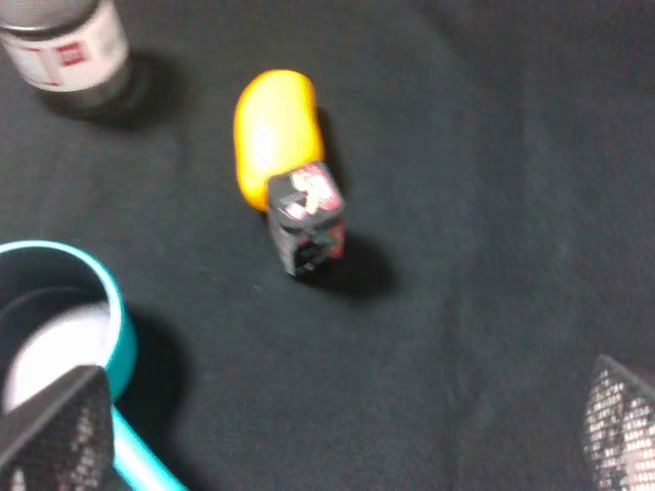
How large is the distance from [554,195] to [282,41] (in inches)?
10.51

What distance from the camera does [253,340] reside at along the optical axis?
42.3cm

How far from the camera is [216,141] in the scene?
1.637ft

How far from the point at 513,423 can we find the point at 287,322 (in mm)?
162

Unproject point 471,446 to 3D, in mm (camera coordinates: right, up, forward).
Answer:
(93, -125, 393)

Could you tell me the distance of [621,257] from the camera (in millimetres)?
456

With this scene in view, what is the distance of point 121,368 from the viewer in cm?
38.3

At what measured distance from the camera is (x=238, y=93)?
52.2cm

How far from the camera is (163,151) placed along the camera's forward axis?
1.619 feet

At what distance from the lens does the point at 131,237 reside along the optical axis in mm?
458

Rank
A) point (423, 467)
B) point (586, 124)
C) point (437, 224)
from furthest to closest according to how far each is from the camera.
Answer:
point (586, 124), point (437, 224), point (423, 467)

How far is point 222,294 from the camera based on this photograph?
1.438 feet

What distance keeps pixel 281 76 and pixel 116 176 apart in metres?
0.150

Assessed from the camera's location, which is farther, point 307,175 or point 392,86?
point 392,86

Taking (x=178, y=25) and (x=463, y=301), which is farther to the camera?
(x=178, y=25)

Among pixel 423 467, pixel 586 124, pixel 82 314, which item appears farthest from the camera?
pixel 586 124

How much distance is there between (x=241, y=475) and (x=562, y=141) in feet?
1.160

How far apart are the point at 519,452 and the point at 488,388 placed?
0.043m

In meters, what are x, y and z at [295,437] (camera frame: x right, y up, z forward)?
(-0.019, -0.120, 0.394)

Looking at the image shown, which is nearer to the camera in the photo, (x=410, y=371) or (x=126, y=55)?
(x=410, y=371)

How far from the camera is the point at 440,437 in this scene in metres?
0.395

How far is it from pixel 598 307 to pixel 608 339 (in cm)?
2.3

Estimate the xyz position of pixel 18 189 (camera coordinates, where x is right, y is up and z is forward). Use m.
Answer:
(-0.233, 0.046, 0.475)
